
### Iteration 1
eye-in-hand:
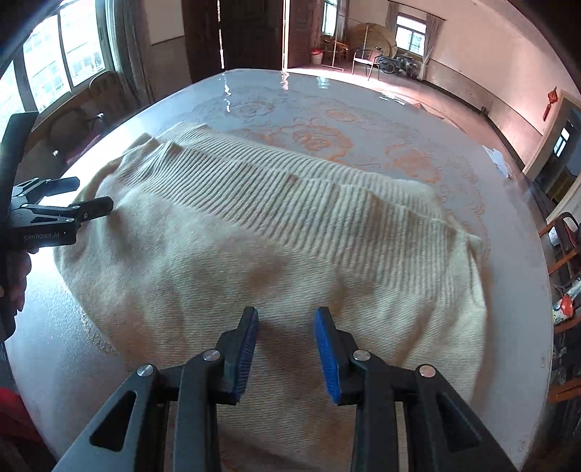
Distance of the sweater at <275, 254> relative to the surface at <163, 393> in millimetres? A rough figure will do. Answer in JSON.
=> {"result_mm": 106}
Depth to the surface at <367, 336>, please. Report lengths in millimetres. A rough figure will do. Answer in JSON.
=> {"result_mm": 127}
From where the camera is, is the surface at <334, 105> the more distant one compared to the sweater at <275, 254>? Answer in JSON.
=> {"result": true}
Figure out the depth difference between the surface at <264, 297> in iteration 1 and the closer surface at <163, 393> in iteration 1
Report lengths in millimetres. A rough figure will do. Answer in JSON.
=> {"result_mm": 72}
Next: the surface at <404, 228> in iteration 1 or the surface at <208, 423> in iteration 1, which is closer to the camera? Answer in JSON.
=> {"result": "surface at <208, 423> in iteration 1"}

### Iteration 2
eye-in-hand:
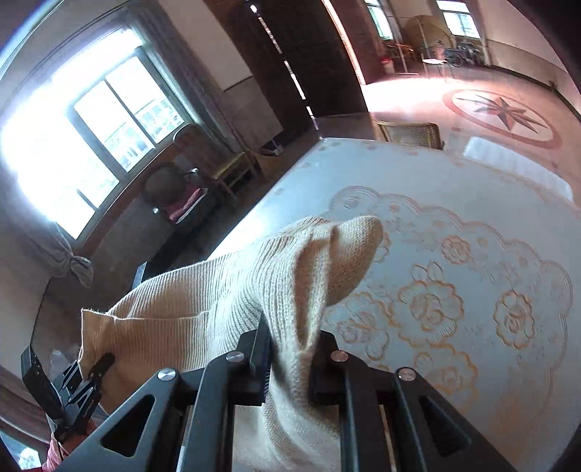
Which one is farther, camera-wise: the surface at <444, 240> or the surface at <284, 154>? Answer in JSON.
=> {"result": "surface at <284, 154>"}
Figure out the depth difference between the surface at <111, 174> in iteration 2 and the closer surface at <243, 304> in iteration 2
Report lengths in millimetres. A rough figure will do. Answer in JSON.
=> {"result_mm": 1541}
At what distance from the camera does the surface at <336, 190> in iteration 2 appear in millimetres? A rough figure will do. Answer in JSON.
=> {"result_mm": 468}
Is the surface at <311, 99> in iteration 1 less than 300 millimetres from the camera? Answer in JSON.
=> {"result": false}
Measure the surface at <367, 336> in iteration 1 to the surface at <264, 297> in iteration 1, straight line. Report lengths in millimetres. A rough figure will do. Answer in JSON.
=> {"result_mm": 69}
